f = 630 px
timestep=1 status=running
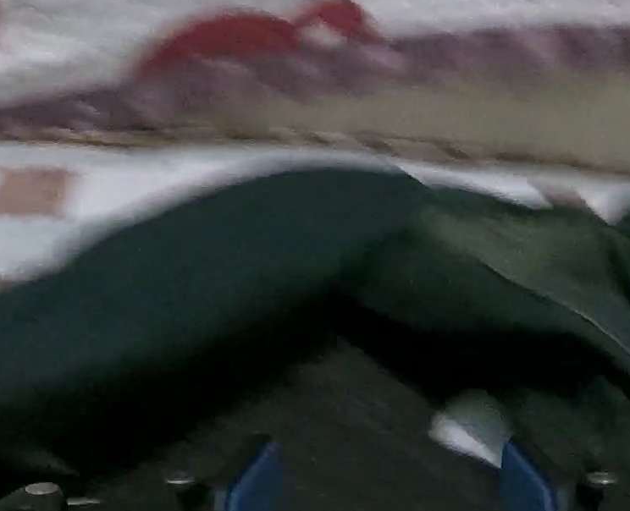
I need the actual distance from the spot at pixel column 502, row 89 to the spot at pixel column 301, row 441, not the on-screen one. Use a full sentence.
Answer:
A straight line from the spot at pixel column 502, row 89 to the spot at pixel column 301, row 441 would be 0.351 metres long.
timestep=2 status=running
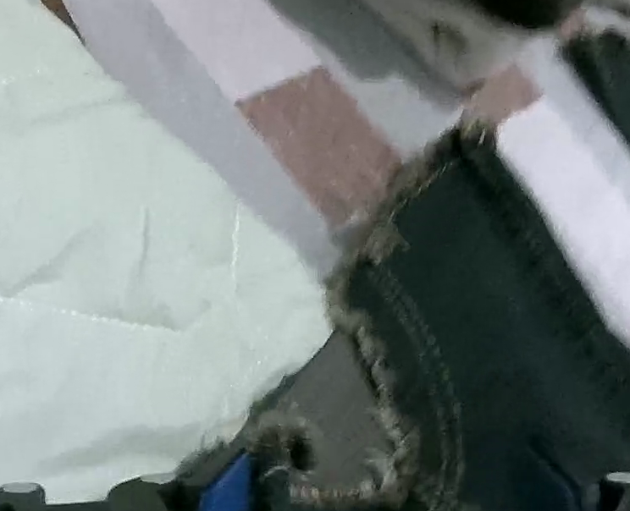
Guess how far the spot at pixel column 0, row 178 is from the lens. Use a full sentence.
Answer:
The spot at pixel column 0, row 178 is at a depth of 0.168 metres.
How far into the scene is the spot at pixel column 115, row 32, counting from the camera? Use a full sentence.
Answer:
In camera coordinates, the spot at pixel column 115, row 32 has a depth of 0.232 metres.
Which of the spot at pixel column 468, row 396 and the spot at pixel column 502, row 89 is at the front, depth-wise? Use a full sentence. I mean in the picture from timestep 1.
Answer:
In the depth comparison of the spot at pixel column 468, row 396 and the spot at pixel column 502, row 89, the closer one is the spot at pixel column 468, row 396.
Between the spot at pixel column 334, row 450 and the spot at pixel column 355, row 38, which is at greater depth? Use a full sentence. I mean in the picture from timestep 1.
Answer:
Of the spot at pixel column 334, row 450 and the spot at pixel column 355, row 38, the one sitting further away is the spot at pixel column 355, row 38.
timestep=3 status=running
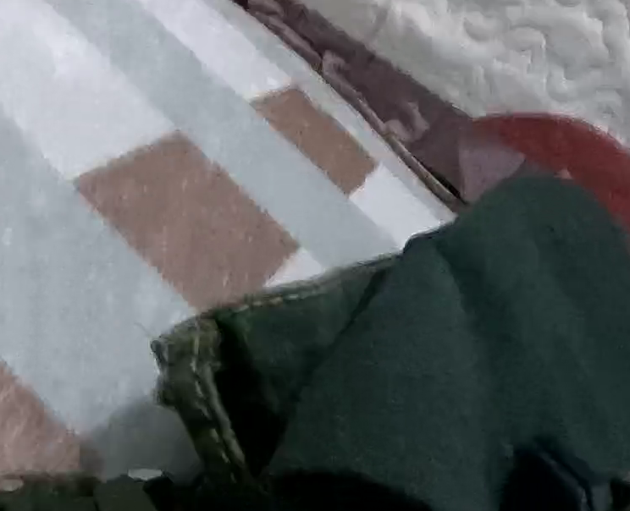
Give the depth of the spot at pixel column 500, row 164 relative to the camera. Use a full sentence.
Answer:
From the lens, the spot at pixel column 500, row 164 is about 0.398 metres away.
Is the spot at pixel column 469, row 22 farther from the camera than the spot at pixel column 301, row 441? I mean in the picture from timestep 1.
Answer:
Yep.
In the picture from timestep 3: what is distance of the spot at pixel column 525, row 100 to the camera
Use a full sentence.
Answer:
The spot at pixel column 525, row 100 lies at roughly 0.378 metres from the camera.
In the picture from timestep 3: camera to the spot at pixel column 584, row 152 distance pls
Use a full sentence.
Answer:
The spot at pixel column 584, row 152 sits 0.378 metres from the camera.
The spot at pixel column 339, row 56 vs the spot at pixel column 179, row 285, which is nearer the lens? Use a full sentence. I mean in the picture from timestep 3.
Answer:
In the depth comparison of the spot at pixel column 339, row 56 and the spot at pixel column 179, row 285, the closer one is the spot at pixel column 179, row 285.
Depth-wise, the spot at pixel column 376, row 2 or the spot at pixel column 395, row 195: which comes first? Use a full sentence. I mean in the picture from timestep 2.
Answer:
Looking at the spot at pixel column 376, row 2 and the spot at pixel column 395, row 195, the camera sits closer to the spot at pixel column 395, row 195.
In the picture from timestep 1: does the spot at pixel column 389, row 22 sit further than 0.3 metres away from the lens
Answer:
Yep.
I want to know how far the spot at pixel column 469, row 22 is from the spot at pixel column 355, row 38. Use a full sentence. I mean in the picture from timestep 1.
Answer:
Going straight from the spot at pixel column 469, row 22 to the spot at pixel column 355, row 38 covers 0.089 metres.
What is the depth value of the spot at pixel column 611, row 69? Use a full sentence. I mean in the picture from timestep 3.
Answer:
The distance from the camera to the spot at pixel column 611, row 69 comes out to 0.355 metres.
